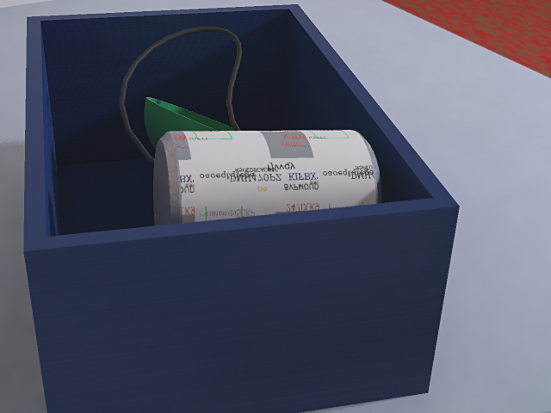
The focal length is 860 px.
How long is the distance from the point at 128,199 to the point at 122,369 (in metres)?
0.235

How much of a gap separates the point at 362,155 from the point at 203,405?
152 millimetres

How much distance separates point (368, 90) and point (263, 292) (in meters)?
0.448

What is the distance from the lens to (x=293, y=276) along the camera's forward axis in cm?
40.6

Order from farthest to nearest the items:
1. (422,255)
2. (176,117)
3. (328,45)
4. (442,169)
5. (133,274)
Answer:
(442,169), (328,45), (176,117), (422,255), (133,274)

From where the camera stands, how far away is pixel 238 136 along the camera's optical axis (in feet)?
1.450

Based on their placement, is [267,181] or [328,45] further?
[328,45]

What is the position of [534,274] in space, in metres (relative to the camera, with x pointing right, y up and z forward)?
(0.171, -0.045, 0.569)

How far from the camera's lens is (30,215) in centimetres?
38.9

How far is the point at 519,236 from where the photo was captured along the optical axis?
60.8 centimetres

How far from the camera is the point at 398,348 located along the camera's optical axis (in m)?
0.447

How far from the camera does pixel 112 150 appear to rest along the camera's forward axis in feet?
2.203

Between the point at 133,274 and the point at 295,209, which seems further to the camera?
the point at 295,209

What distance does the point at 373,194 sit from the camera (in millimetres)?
439

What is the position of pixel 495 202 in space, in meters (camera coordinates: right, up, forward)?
(0.166, 0.003, 0.647)

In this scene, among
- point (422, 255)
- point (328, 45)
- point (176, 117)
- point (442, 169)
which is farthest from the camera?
point (442, 169)

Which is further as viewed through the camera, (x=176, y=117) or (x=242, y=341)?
(x=176, y=117)

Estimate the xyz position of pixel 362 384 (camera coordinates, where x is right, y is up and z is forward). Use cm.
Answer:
(4.6, -9.4, 45.5)

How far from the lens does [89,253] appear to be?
373mm

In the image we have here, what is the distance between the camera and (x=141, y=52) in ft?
2.086

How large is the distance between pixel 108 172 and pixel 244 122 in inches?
4.50

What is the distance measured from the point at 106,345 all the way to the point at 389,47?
60.0 centimetres

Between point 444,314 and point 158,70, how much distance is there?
0.923ft
